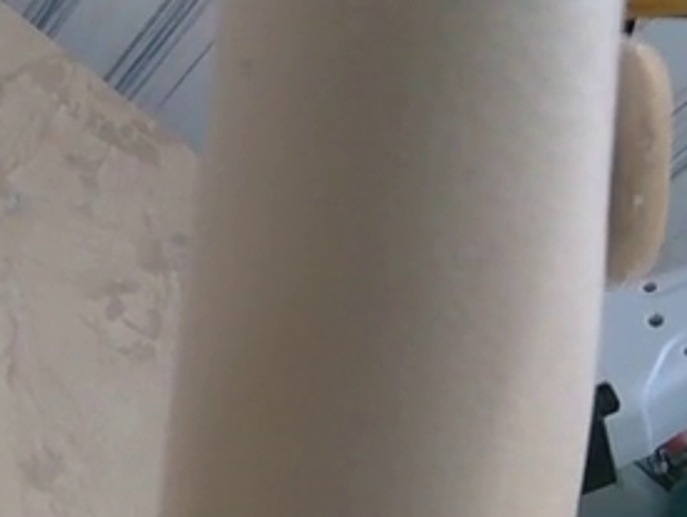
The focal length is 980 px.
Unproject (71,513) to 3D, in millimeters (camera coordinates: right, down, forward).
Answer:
(-110, 104, 383)

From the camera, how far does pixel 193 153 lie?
0.66 meters

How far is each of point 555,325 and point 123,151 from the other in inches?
21.57

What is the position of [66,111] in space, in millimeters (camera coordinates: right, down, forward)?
(-169, -90, 579)

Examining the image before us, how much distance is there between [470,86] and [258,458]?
0.03m

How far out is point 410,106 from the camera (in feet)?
0.22

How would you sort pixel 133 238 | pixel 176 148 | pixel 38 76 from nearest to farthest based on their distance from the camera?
1. pixel 133 238
2. pixel 38 76
3. pixel 176 148

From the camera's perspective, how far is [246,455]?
7.5cm

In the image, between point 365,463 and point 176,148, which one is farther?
point 176,148

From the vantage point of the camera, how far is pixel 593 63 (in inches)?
2.87

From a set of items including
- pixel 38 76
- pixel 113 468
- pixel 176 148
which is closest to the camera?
pixel 113 468

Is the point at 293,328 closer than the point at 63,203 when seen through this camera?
Yes

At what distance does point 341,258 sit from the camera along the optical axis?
0.07 m

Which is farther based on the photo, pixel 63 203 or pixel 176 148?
pixel 176 148

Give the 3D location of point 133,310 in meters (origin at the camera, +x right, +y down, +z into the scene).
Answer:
(-0.110, 0.027, 0.499)

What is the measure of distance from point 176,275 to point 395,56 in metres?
0.49

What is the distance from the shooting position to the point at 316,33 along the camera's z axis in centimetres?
6.8

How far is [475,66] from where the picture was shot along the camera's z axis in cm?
6.8

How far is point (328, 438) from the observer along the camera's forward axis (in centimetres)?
7.3

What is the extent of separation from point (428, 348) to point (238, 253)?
0.61 inches

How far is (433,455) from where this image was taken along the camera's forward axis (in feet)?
0.24

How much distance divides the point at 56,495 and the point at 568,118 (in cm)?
35.4
